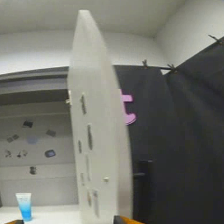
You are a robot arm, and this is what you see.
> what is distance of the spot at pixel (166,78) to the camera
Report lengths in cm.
137.0 centimetres
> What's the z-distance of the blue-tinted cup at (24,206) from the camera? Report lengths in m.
0.533 metres
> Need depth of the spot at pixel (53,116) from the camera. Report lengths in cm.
86.4 centimetres
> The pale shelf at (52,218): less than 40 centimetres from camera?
No
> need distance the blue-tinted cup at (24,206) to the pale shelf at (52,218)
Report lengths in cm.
12.2 centimetres
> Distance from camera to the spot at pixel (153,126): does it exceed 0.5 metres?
Yes
